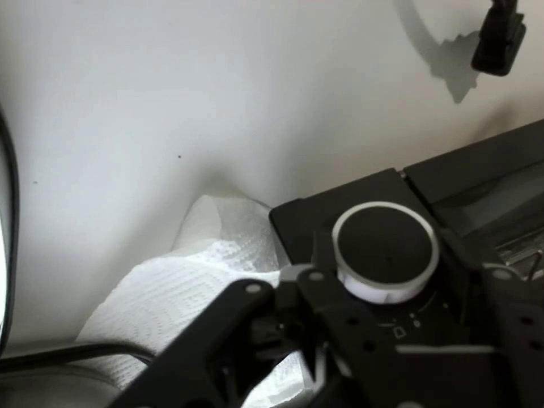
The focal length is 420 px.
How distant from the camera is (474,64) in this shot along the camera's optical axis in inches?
7.58

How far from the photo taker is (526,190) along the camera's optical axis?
0.186 m

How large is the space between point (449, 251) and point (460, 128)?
12.5cm

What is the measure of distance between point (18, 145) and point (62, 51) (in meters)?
0.041

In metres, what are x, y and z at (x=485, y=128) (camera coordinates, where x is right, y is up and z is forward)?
(0.134, 0.047, 0.249)

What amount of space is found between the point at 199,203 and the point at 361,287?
9.2cm

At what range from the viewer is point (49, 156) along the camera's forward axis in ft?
0.561

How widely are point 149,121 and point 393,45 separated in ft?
0.373

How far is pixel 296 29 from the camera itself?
0.169 metres

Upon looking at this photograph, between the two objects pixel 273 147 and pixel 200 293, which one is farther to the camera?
pixel 200 293

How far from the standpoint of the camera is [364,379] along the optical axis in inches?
2.92

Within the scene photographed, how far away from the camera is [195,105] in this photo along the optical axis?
0.177m

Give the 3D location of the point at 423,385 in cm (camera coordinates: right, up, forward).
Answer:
(2.7, -3.3, 7.3)

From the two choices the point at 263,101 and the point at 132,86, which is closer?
the point at 132,86

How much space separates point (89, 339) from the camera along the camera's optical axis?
242 millimetres

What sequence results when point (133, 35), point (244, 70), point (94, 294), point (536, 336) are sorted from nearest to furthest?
1. point (536, 336)
2. point (133, 35)
3. point (244, 70)
4. point (94, 294)

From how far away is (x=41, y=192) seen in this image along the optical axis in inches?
7.09

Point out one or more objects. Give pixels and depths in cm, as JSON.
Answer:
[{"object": "black plug", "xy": [499, 45], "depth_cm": 17.6}]
